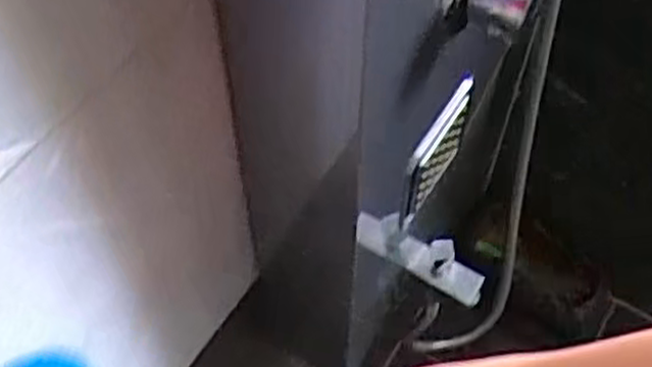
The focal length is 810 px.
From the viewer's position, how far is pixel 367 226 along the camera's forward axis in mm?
704

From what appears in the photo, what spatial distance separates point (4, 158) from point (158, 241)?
175 mm

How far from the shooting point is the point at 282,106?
2.120 feet

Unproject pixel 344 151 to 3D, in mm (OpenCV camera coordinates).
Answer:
(16, -27, 683)

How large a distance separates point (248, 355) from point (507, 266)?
415mm

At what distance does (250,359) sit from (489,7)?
364mm

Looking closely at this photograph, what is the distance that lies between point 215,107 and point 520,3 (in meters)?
0.162

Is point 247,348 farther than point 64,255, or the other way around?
point 247,348

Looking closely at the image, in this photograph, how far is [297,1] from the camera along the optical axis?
0.514 meters

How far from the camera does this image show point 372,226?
0.704 metres

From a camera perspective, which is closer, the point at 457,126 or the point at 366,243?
the point at 457,126

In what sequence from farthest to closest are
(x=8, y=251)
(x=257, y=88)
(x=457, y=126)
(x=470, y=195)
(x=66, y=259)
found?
(x=470, y=195), (x=257, y=88), (x=457, y=126), (x=66, y=259), (x=8, y=251)

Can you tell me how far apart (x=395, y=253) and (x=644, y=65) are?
1.588 ft

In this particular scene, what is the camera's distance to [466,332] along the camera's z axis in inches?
39.38

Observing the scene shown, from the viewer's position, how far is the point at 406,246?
27.01 inches

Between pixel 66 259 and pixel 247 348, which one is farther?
pixel 247 348

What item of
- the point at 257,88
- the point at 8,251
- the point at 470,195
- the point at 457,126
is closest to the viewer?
the point at 8,251

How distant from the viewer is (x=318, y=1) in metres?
0.505

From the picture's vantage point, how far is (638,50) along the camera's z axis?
94.4 centimetres

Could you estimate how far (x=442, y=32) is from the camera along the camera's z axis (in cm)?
42.1

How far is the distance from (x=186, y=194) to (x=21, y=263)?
0.128 metres

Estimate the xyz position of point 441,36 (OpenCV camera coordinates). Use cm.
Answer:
(6.1, -7.8, 42.5)

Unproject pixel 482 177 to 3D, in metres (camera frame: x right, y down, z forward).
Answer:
(0.238, -0.009, 1.233)
